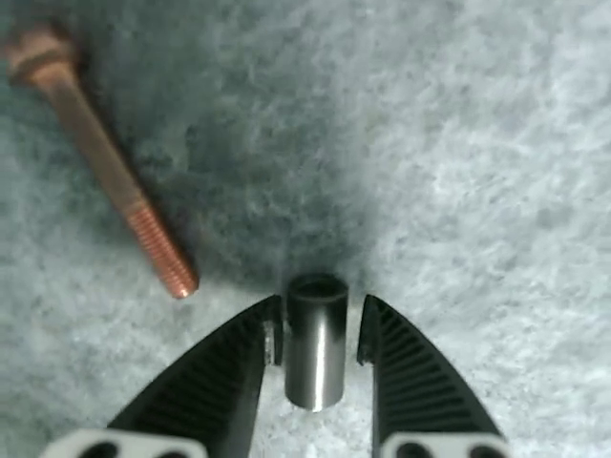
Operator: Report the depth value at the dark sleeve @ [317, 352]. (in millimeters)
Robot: The camera is 111 millimeters from the dark sleeve @ [317, 352].
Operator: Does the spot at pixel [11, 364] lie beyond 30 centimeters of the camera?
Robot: no
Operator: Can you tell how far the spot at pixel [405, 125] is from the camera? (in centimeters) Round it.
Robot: I'd say 11 centimeters.
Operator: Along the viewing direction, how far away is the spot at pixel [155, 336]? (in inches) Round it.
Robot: 5 inches.
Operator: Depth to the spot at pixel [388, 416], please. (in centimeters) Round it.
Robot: Approximately 8 centimeters.
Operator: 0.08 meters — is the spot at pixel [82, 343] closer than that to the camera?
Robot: no
